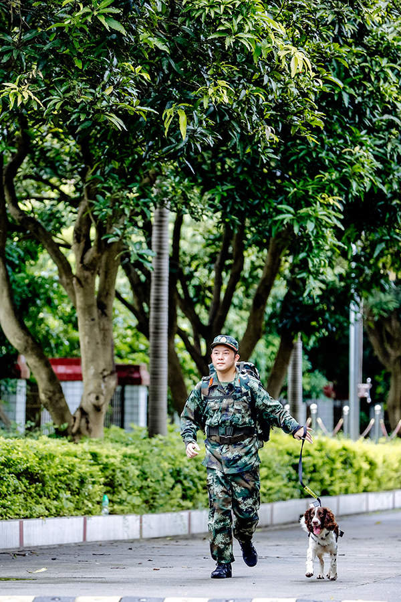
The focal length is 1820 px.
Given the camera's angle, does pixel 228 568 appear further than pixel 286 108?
No

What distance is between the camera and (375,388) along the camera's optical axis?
229 feet

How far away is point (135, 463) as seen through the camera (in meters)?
22.2

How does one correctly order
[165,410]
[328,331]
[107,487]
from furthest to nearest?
[328,331] → [165,410] → [107,487]

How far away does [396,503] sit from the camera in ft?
121

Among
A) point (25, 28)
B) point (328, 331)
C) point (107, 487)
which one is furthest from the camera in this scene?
point (328, 331)

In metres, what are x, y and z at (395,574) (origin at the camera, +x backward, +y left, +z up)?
(-14.25, -1.53, -2.14)

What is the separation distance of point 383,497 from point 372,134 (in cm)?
1399

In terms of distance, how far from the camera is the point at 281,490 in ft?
91.7

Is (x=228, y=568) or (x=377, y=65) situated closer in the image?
(x=228, y=568)

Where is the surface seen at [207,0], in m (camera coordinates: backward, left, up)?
(-15.95, -0.06, 2.63)

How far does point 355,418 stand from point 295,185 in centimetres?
1981

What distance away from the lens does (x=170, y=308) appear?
94.8ft

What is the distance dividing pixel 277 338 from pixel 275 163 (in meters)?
37.6

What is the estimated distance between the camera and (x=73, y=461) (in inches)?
797

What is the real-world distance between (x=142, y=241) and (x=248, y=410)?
765 cm

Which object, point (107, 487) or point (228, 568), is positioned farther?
point (107, 487)

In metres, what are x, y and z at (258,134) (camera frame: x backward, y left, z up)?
(-18.00, -0.57, 1.64)

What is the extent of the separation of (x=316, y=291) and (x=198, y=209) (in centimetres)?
177

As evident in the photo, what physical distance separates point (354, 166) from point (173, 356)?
8284mm

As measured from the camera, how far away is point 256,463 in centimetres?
1355

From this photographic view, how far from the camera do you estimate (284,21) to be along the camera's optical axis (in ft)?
61.1

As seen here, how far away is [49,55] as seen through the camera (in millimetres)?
16437
